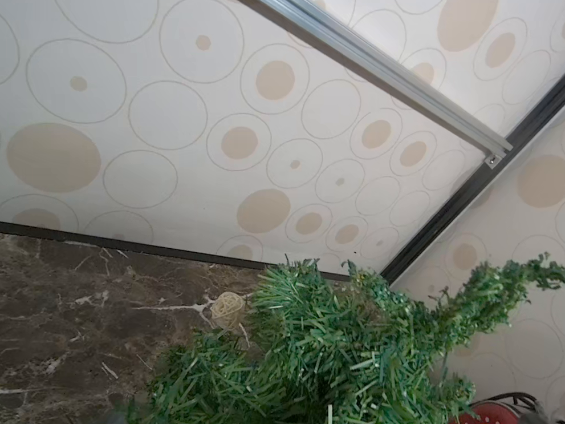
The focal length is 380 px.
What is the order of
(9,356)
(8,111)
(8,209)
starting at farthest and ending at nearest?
(8,209)
(8,111)
(9,356)

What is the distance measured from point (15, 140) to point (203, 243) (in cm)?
32.3

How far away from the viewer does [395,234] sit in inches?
36.19

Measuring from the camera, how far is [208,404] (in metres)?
0.27

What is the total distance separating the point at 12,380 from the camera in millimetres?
431

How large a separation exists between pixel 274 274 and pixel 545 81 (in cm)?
76.3

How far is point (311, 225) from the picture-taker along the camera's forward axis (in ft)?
2.64

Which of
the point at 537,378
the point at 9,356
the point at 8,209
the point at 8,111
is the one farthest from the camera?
the point at 537,378

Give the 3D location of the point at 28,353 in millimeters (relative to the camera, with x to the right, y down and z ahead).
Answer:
(-280, 148, 457)

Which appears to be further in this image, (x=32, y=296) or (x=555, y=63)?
(x=555, y=63)

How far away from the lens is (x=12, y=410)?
414 millimetres

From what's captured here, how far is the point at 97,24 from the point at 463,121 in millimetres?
589

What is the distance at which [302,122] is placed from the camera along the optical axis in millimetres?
629

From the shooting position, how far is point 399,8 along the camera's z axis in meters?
0.54

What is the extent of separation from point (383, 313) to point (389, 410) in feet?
0.17

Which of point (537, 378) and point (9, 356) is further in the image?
point (537, 378)

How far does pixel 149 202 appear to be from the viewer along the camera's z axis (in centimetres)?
64.5

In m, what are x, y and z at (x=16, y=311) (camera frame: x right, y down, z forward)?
(-0.309, 0.110, 0.483)

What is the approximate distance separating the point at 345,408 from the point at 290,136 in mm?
483

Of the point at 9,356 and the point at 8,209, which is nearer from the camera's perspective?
the point at 9,356

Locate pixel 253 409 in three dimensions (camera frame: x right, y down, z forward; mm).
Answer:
(-17, 121, 251)

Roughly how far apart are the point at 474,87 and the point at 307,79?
33.1 centimetres

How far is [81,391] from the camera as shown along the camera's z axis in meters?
0.46
